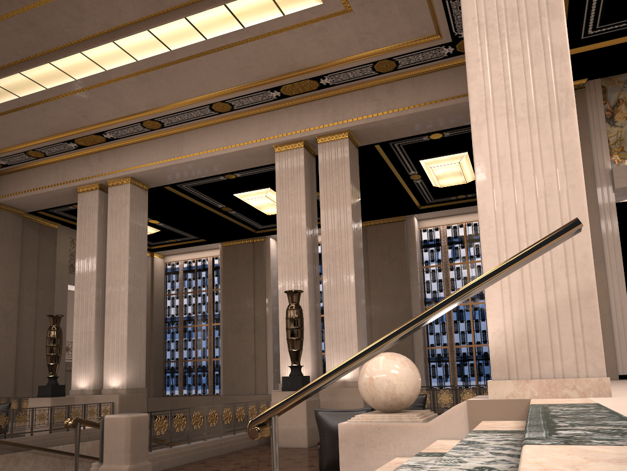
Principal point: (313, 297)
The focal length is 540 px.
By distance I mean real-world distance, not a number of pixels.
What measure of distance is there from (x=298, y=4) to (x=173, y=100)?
13.4ft

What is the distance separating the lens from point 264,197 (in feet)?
50.4

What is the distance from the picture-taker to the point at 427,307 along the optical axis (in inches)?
698

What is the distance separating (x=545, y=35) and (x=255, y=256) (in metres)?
16.3

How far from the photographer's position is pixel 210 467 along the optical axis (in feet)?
24.3

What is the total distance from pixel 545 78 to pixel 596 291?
155 cm

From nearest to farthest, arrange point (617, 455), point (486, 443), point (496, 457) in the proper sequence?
point (617, 455)
point (496, 457)
point (486, 443)

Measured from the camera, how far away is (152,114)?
12.3 metres

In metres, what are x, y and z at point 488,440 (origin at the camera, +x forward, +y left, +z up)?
(2.56, -0.83, -0.67)

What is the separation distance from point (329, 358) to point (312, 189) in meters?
3.85

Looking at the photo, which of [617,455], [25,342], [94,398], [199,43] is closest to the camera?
[617,455]

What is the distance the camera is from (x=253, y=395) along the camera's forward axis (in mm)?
18627

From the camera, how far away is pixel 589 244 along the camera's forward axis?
3562 millimetres

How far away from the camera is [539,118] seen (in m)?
3.79

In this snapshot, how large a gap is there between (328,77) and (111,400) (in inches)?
341

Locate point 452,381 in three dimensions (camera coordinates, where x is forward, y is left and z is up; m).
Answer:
(17.10, -4.42, -2.65)

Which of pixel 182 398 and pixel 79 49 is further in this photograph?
pixel 182 398

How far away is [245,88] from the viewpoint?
11.4 m

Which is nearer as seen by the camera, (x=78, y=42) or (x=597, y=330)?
(x=597, y=330)

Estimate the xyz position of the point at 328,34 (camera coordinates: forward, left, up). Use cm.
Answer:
(977, -27, 477)

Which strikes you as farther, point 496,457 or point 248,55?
point 248,55

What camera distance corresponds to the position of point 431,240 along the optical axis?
18.0 meters

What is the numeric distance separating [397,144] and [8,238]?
1119cm
